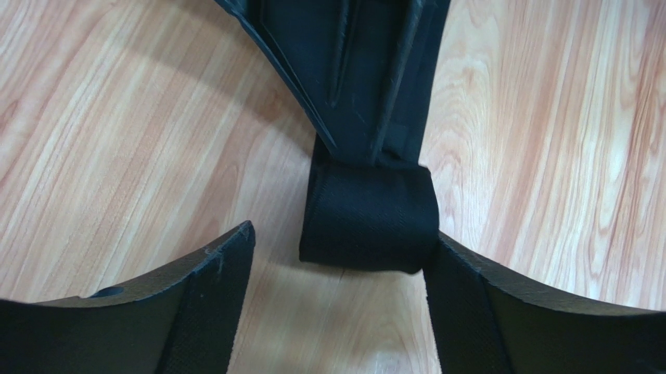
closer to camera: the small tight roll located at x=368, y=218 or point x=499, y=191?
The small tight roll located at x=368, y=218.
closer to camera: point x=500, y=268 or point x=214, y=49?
Point x=500, y=268.
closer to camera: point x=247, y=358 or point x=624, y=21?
Point x=247, y=358.
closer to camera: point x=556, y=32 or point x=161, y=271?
Point x=161, y=271.
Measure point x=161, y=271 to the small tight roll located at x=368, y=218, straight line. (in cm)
7.1 cm.
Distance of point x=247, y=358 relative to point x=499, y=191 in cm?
14.6 cm.
